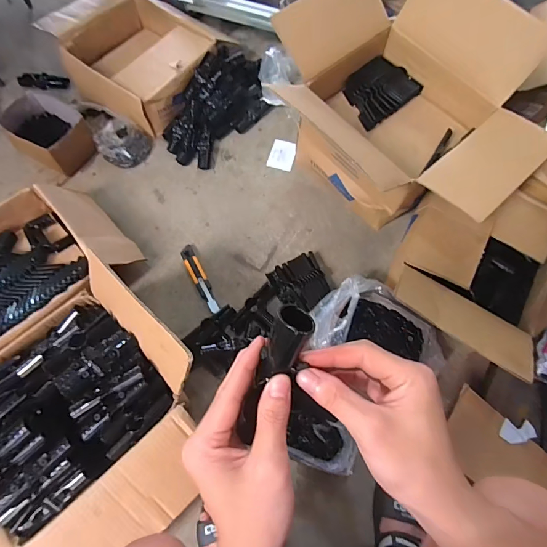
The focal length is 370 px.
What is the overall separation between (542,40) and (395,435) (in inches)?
29.77

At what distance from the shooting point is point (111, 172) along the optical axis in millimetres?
999

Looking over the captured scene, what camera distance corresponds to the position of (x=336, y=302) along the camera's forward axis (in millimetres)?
755

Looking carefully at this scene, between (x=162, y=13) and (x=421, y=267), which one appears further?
(x=162, y=13)

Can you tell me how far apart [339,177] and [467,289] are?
1.214 feet

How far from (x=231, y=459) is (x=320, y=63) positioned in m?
0.781

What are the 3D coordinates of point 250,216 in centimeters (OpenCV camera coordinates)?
(-5.8, -14.4, 93.7)

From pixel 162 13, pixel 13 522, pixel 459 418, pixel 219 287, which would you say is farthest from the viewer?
pixel 162 13

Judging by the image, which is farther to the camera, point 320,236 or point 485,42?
point 320,236

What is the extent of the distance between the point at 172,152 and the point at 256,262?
39.7 cm

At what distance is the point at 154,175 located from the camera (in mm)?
991

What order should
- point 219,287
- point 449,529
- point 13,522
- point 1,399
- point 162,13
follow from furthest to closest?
point 162,13 > point 219,287 > point 1,399 > point 13,522 > point 449,529

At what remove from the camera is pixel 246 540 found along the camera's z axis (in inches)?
9.40

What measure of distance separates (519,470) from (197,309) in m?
0.714

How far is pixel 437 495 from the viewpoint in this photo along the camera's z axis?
22.9cm

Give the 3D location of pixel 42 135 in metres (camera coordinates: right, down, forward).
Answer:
(-0.646, -0.385, 1.046)

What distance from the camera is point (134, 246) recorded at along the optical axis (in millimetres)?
851

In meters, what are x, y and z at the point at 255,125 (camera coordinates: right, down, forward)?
(-0.049, -0.416, 1.045)

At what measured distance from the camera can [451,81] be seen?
0.792 meters

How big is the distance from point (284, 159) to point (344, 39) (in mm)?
309

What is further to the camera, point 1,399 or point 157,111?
point 157,111

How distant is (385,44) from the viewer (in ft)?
2.785

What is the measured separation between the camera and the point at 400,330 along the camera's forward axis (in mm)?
780
